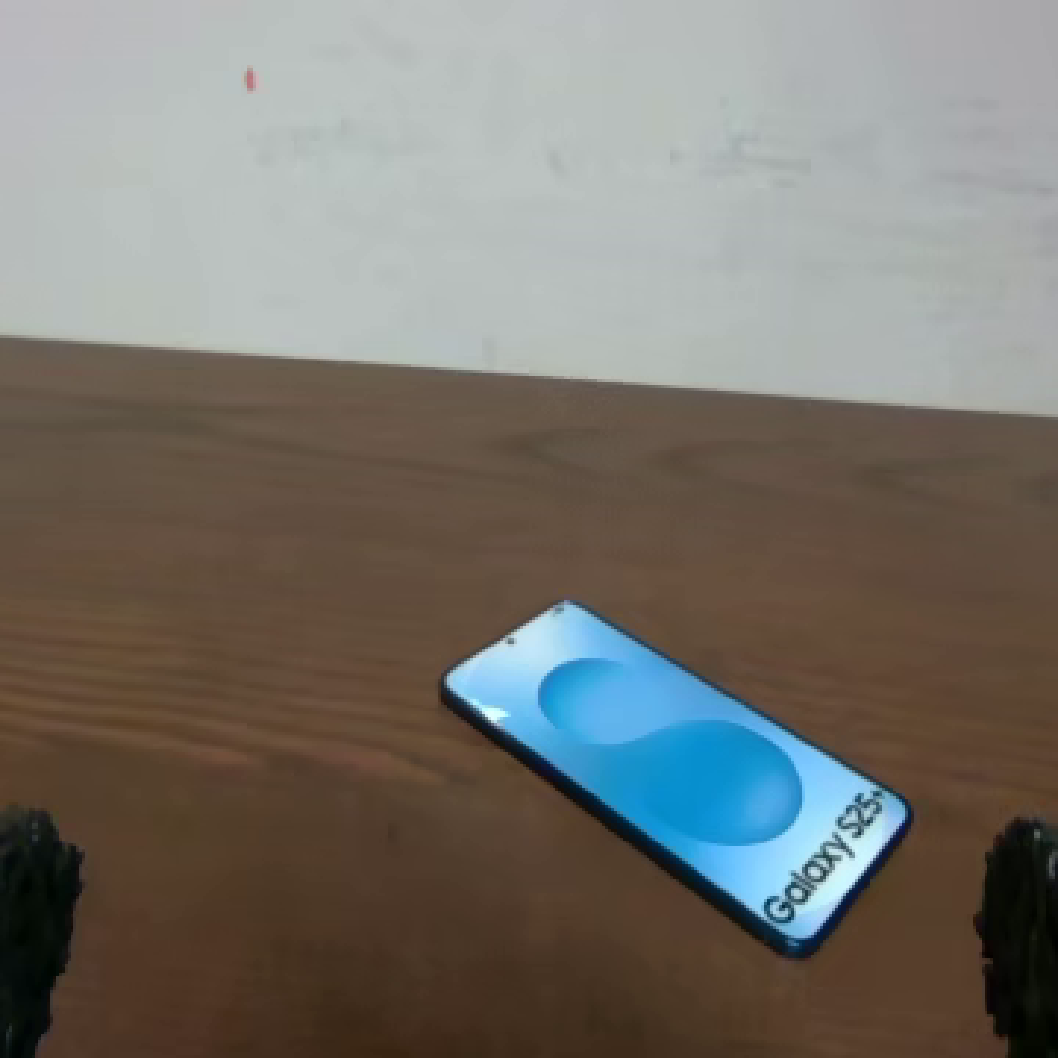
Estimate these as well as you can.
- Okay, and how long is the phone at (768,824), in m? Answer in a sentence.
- It's about 0.154 m long.
